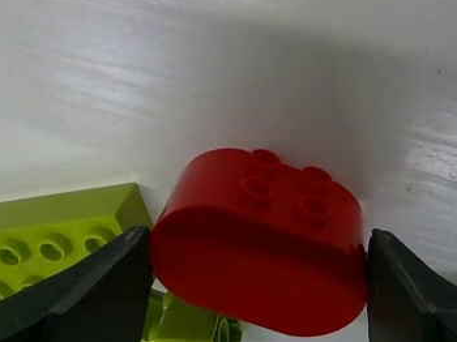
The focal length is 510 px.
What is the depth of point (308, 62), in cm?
14.1
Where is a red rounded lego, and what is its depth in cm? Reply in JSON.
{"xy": [256, 243], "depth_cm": 13.5}
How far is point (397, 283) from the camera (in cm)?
10.1
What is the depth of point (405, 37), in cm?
13.4
